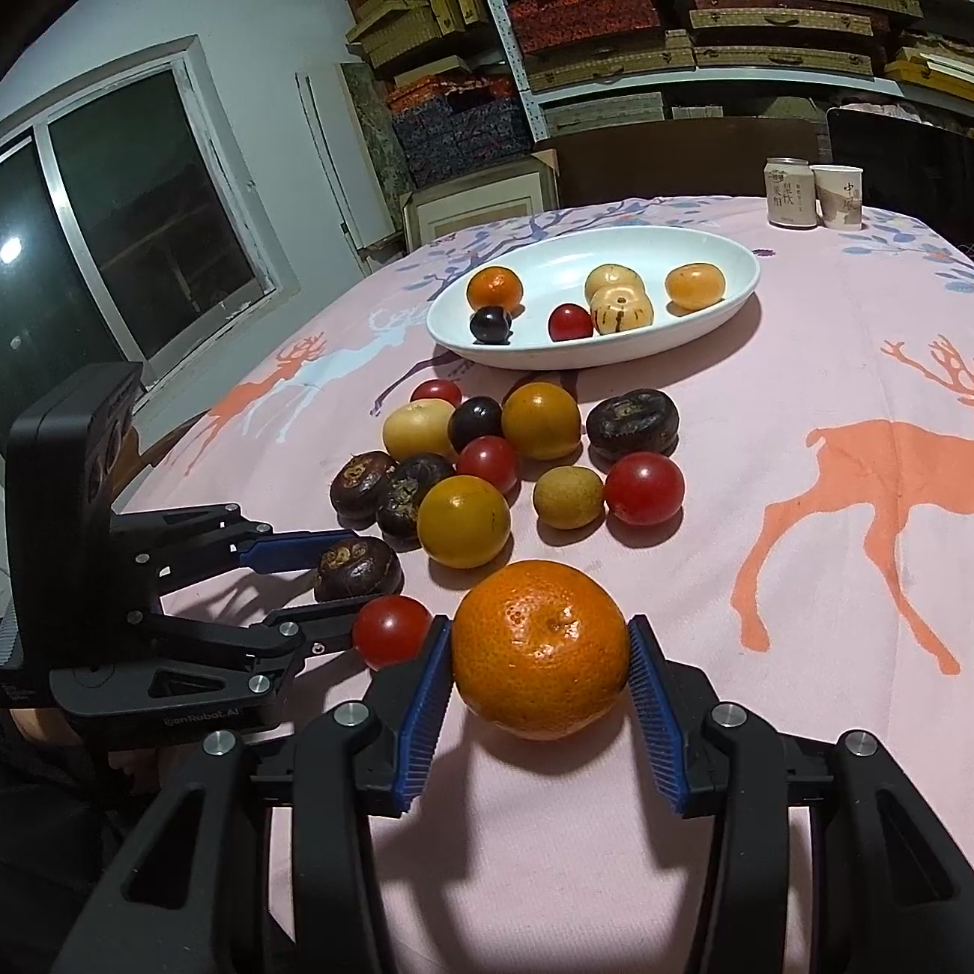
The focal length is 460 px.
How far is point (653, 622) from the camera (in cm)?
15.3
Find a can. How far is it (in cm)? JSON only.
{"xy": [787, 177], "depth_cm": 38.3}
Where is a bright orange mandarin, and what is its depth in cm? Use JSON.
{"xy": [541, 657], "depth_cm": 10.3}
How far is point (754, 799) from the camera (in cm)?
5.5
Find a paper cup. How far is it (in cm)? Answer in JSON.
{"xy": [841, 184], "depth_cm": 36.0}
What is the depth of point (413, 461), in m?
0.218
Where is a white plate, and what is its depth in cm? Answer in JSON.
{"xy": [554, 268], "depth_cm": 40.1}
